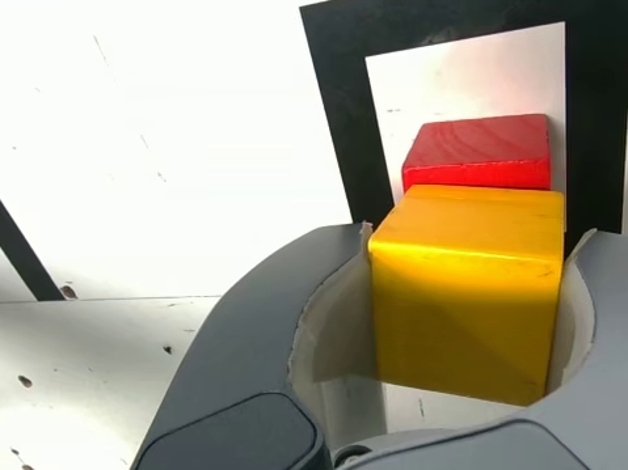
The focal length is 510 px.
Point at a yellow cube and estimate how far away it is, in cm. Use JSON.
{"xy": [464, 257], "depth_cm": 10.3}
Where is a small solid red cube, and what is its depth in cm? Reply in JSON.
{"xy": [502, 152], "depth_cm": 13.8}
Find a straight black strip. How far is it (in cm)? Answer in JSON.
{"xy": [28, 262], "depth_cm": 25.9}
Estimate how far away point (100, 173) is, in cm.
21.7
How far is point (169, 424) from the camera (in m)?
0.073
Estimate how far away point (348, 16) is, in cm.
16.0
